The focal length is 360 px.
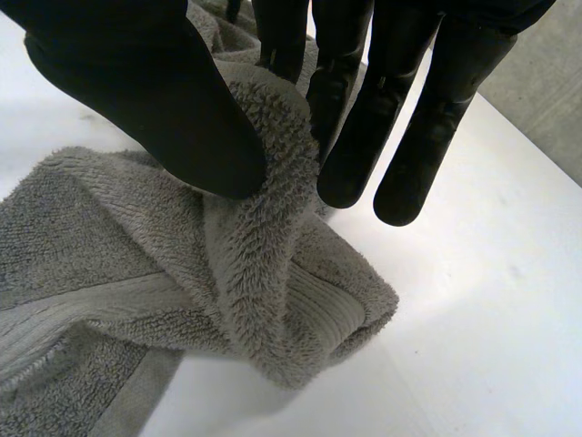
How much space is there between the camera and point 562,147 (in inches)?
23.25

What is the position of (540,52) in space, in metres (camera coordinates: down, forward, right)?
(-0.274, 0.595, 0.424)

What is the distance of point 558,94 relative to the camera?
1.913 ft

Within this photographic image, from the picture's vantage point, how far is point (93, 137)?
0.26 meters

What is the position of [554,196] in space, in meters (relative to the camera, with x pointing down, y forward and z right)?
(-0.028, 0.521, 0.391)

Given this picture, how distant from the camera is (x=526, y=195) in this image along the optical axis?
49.2cm

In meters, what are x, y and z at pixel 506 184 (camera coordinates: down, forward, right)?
(-0.043, 0.490, 0.302)

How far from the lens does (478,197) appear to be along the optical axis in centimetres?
44.0

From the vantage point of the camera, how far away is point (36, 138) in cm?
24.7

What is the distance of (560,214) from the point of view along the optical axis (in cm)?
49.3

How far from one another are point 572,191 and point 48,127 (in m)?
0.68

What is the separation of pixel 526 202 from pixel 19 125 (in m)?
0.56

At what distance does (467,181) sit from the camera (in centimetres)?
45.6

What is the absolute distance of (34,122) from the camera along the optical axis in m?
0.25

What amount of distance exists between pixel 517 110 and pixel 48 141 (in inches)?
27.95
